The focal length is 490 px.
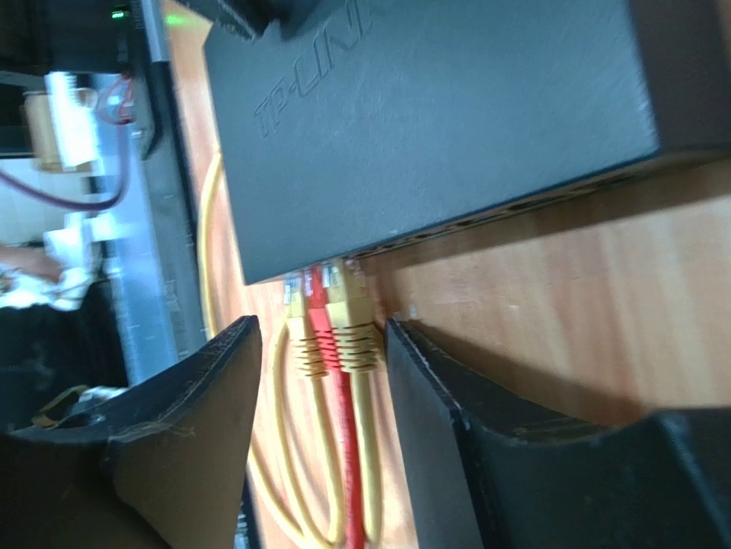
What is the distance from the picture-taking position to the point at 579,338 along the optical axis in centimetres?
10.1

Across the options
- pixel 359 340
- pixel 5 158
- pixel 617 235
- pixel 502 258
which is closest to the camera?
pixel 617 235

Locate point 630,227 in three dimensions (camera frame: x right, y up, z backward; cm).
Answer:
(4.7, 0.8, -9.0)

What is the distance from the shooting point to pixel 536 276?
108 mm

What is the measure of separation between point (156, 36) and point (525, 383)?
37.2cm

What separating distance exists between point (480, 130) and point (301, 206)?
2.65 inches

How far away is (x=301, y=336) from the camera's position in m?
0.17

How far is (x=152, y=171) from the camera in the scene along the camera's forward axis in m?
0.42

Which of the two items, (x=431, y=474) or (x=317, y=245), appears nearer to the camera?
(x=431, y=474)

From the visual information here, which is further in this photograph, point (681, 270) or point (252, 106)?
point (252, 106)

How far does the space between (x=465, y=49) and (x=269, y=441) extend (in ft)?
0.80

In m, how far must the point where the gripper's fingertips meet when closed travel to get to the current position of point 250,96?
0.08

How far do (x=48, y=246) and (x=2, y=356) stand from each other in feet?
0.77

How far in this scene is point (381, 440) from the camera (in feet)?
0.56

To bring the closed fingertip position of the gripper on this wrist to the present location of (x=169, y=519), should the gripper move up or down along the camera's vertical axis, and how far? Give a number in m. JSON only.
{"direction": "down", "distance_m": 0.018}

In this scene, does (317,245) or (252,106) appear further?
(252,106)

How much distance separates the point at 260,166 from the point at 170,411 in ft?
0.32

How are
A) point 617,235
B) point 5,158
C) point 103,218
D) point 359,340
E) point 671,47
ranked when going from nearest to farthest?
point 671,47 < point 617,235 < point 359,340 < point 103,218 < point 5,158

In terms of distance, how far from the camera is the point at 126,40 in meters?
0.38

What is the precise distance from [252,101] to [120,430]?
0.393 feet

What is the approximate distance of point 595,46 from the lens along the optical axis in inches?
2.56

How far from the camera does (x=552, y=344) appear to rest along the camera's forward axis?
10.7 cm

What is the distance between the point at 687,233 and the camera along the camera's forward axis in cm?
8.2

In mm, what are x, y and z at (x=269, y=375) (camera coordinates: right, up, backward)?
(-51, -54, -260)

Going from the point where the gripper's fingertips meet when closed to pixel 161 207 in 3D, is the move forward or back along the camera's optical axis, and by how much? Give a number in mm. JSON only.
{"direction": "forward", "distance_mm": 263}

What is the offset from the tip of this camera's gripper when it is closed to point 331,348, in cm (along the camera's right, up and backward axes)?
(0.0, -0.7, -1.0)

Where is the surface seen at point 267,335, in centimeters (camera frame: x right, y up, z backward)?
(-5.1, -3.2, -25.2)
